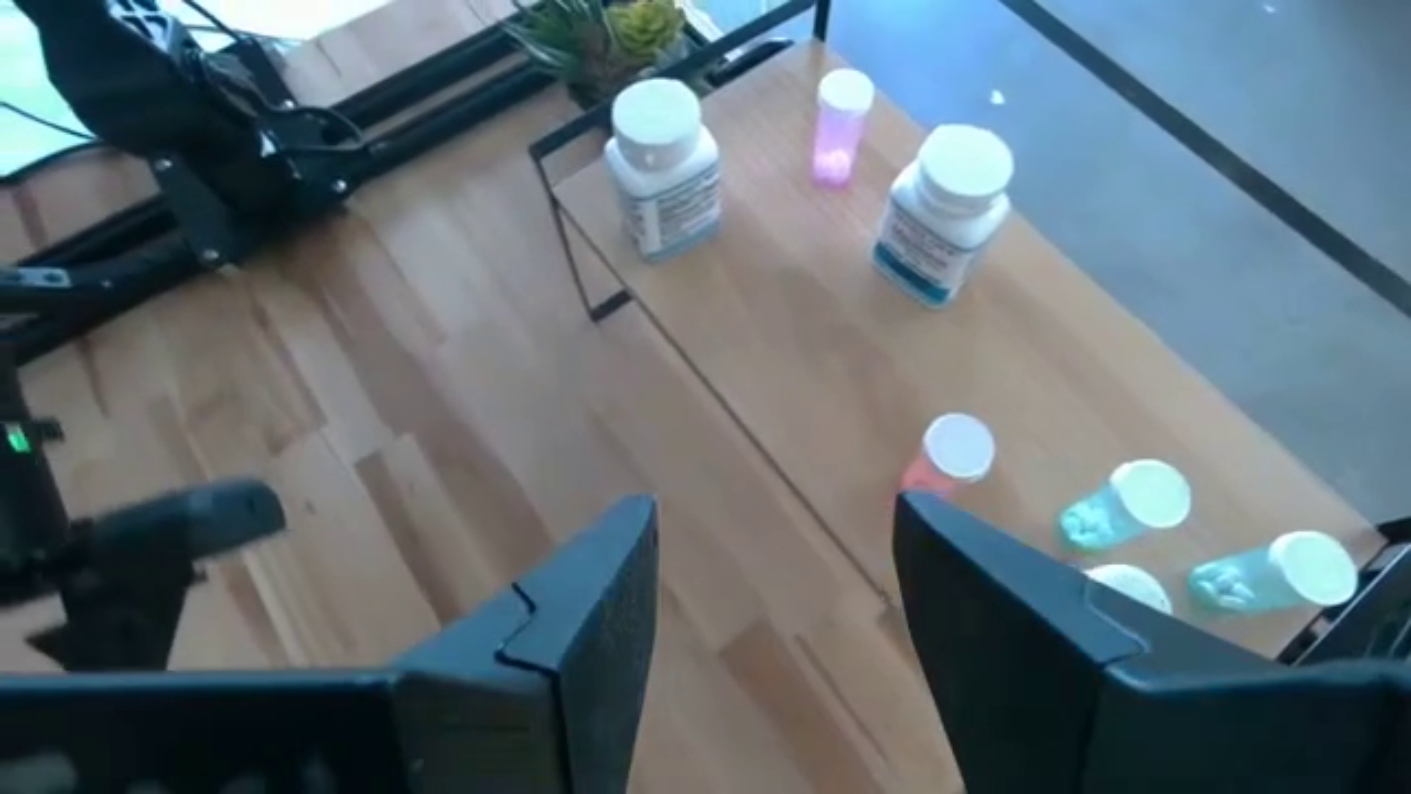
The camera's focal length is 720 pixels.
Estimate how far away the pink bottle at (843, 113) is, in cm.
39.4
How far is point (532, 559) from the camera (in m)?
0.470
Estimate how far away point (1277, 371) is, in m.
1.452
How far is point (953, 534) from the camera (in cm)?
8.9
